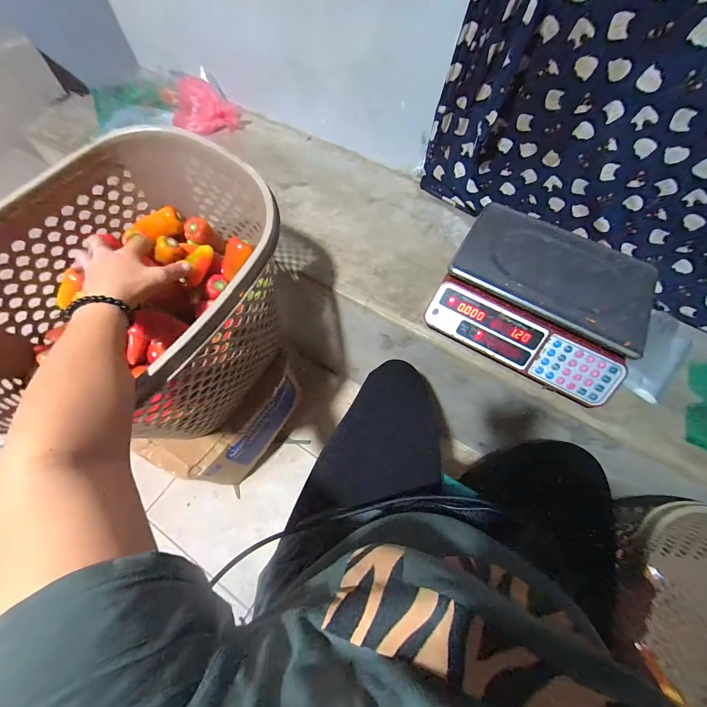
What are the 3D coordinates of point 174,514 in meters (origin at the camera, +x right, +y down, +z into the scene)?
(-0.531, 0.476, 0.891)

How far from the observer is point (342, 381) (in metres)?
1.027

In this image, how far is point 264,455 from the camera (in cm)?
90.4

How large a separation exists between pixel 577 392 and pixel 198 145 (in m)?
0.733

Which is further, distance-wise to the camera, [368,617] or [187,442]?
[187,442]

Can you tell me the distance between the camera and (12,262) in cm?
41.6

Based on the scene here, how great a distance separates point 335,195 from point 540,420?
0.715 meters

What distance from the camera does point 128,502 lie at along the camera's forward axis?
238 mm

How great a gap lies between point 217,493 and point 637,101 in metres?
1.281

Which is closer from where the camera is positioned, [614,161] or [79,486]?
[79,486]

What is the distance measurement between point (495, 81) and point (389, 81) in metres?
0.306

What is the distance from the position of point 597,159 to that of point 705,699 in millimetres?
986

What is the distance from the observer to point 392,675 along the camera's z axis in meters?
0.156

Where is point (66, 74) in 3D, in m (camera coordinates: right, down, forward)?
(-1.522, -1.478, 1.594)

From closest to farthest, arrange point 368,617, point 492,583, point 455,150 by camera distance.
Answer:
point 368,617 → point 492,583 → point 455,150

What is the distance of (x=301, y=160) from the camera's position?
83.6 cm

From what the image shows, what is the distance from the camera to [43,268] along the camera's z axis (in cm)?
45.3

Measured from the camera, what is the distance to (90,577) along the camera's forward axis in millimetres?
151

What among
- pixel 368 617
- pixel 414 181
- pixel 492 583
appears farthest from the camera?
pixel 414 181

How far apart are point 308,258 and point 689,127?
2.318 feet

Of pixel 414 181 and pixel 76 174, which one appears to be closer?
pixel 76 174

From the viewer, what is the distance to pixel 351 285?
2.194 feet

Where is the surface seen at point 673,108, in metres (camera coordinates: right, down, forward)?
(0.523, -0.401, 0.492)
